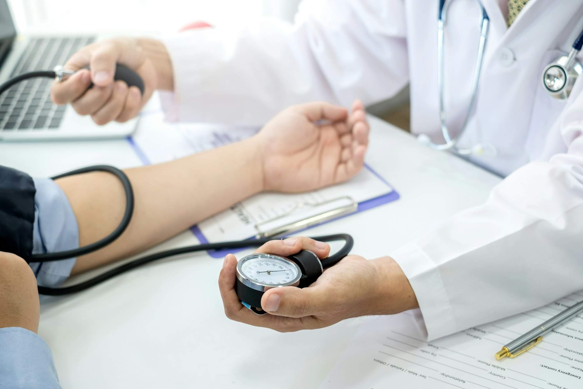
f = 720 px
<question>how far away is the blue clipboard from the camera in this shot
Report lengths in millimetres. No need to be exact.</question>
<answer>about 722 millimetres</answer>
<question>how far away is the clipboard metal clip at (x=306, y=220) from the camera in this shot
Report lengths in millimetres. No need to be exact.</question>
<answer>about 749 millimetres</answer>
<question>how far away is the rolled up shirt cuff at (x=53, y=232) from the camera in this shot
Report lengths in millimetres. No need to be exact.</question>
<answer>about 673 millimetres</answer>
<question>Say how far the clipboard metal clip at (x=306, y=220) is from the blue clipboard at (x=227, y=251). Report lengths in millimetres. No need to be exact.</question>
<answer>about 90 millimetres</answer>
